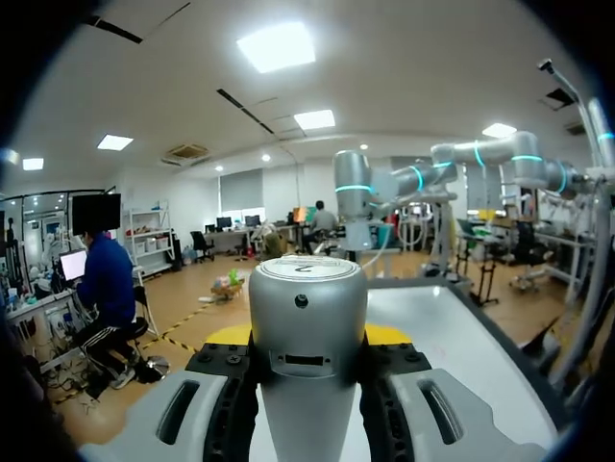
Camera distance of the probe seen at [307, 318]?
0.07 m
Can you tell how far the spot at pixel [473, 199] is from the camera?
3.75 m
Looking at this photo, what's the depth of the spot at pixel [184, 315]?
1.98 m
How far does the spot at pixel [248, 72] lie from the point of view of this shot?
1.56 m
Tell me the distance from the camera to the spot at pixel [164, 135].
2.43 m
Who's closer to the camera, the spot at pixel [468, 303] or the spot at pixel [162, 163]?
the spot at pixel [468, 303]
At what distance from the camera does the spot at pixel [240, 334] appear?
0.09 m
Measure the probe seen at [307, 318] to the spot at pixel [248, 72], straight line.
2.44 m
